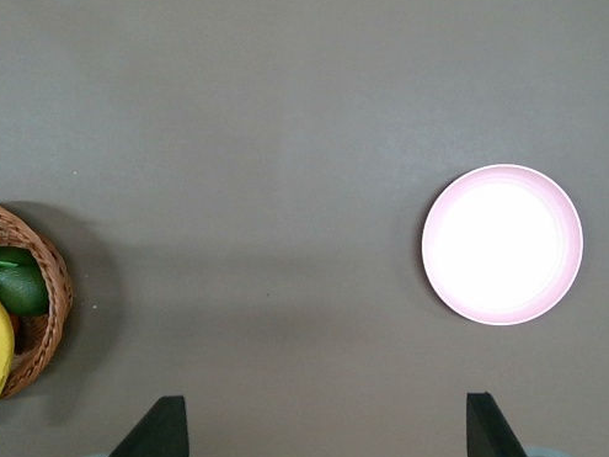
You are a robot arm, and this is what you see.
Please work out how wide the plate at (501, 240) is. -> The width of the plate at (501, 240) is 198 mm.
